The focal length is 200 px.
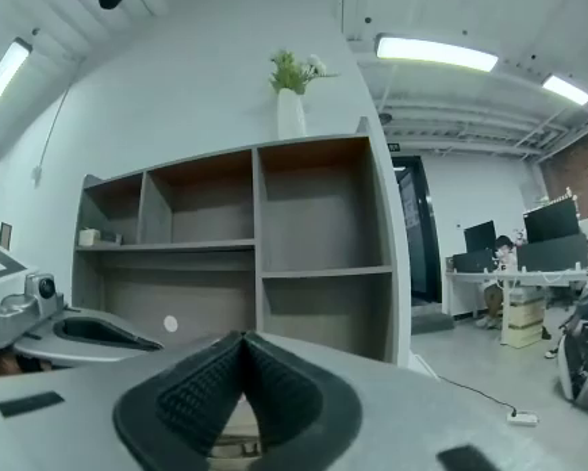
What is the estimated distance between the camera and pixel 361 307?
1.619ft

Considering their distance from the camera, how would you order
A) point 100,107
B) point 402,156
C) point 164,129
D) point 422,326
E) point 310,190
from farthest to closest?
point 402,156
point 422,326
point 100,107
point 164,129
point 310,190

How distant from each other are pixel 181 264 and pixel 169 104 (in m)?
0.66

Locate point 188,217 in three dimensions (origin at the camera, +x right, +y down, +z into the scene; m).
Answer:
(-0.313, -0.056, 0.553)

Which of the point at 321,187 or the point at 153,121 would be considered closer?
the point at 321,187

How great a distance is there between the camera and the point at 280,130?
48.5 centimetres

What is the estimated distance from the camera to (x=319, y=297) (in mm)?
506

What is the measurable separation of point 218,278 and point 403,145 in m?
3.51

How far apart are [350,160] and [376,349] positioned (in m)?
0.46

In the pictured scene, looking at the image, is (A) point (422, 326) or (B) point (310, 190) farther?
(A) point (422, 326)

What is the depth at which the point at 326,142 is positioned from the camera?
43.6 centimetres

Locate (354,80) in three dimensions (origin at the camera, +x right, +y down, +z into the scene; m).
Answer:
(0.229, -0.515, 0.603)

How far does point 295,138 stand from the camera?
1.399ft

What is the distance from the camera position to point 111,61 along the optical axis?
78.1 cm

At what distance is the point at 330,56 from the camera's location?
62.8 centimetres

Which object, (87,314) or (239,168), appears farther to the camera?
(239,168)

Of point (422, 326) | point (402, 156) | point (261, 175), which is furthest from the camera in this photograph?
point (402, 156)

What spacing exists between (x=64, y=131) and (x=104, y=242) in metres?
1.16

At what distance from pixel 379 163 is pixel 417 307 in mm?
3552

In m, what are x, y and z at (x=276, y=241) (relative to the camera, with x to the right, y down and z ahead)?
(-0.045, 0.016, 0.529)

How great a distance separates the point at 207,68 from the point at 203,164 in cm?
57.4

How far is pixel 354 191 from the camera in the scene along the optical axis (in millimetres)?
539

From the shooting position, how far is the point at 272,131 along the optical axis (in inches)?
23.03
